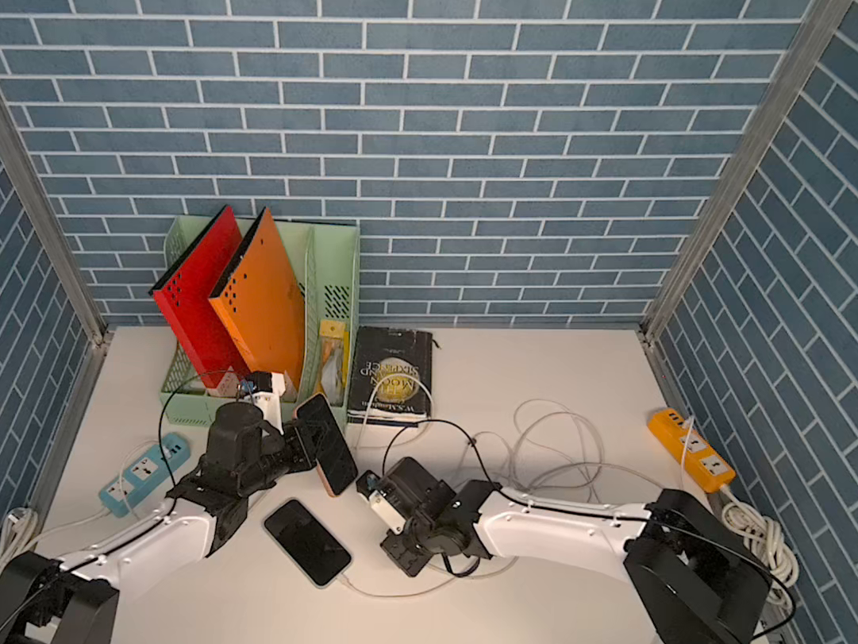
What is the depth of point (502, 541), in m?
0.616
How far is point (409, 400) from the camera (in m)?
1.081
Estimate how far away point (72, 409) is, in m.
1.161
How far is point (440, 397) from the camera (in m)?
1.117
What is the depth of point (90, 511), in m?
0.951
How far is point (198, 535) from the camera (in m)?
0.617
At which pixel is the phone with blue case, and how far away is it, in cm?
(320, 555), 91.1 cm
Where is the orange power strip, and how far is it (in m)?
(671, 429), 1.044 m
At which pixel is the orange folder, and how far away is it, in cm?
(252, 295), 88.6 cm
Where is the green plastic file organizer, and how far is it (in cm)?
(183, 390), 111.4 cm
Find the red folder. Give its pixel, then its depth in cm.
(182, 295), 88.7 cm
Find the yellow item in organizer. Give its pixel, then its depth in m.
(334, 338), 1.188 m
